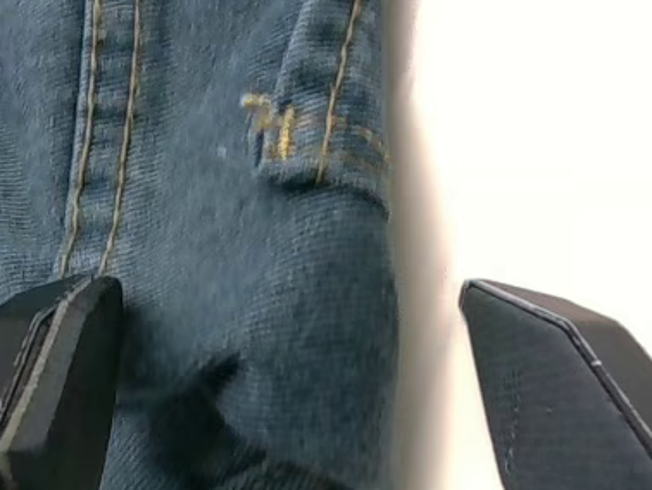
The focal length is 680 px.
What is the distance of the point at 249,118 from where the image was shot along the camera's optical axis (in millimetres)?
98

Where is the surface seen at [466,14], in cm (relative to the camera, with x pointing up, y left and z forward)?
(3.7, -2.2, 11.5)

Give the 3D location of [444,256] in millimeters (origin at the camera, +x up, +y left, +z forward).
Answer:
(-2, -18, 108)

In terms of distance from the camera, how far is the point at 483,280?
3.92 inches

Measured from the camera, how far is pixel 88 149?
110 mm

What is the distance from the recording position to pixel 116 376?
88mm

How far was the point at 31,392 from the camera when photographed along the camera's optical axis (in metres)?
0.06

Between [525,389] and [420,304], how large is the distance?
2.6 cm

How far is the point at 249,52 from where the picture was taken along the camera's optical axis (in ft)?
0.35

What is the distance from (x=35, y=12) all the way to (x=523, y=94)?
3.25 inches

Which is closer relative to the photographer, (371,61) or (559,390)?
(559,390)

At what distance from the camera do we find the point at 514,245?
0.347ft

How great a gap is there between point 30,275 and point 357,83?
0.196ft

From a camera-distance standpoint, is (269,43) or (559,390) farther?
(269,43)

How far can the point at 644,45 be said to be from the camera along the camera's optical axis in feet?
0.35

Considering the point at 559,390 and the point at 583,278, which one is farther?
the point at 583,278

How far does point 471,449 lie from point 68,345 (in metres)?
0.06

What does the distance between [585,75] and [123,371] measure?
3.23 inches

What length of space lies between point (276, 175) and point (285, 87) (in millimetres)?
14

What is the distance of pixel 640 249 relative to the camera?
10.1 cm

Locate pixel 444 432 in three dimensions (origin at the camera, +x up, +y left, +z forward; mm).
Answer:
(-28, -17, 101)
